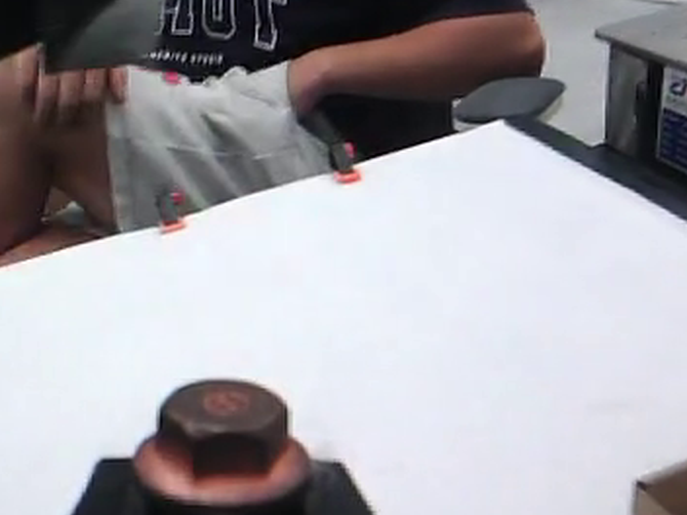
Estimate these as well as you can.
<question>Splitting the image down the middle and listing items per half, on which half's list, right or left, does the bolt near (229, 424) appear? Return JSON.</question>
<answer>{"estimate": "left"}</answer>
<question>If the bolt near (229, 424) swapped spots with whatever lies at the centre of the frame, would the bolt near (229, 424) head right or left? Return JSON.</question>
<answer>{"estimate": "right"}</answer>
